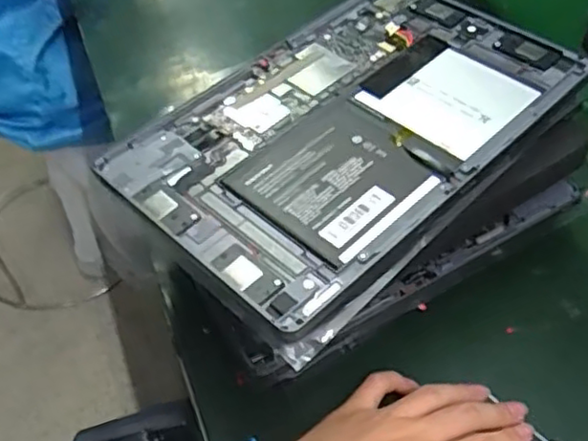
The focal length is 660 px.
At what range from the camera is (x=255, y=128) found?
39.0 cm

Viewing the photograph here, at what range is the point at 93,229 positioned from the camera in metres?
1.382

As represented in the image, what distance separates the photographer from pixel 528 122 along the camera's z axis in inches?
14.30

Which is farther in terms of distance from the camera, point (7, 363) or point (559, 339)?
point (7, 363)

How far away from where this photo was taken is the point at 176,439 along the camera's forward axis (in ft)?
1.274

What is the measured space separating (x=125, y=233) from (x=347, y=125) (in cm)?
102.6

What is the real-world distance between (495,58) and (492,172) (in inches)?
3.86

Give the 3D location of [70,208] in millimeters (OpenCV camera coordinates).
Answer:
(-454, -24, 1379)

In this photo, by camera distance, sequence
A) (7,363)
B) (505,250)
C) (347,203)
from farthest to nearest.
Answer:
(7,363) > (505,250) > (347,203)

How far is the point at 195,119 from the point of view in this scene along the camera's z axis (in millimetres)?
402

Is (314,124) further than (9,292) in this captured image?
No

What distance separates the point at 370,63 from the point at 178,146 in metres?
0.133

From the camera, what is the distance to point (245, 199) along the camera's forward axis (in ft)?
1.166

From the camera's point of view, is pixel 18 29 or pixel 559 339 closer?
pixel 559 339

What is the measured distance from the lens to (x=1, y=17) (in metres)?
0.955

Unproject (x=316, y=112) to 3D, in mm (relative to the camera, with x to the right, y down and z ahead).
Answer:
(14, -64, 397)

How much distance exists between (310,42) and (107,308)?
107.8 centimetres

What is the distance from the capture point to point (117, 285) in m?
1.383

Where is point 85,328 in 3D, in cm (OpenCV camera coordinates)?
(-43.5, 22.7, 139.7)

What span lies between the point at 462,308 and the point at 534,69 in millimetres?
166

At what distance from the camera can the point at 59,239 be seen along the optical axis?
4.809 ft

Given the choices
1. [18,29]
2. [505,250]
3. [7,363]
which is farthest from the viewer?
[7,363]

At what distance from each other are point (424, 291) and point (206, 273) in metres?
0.151
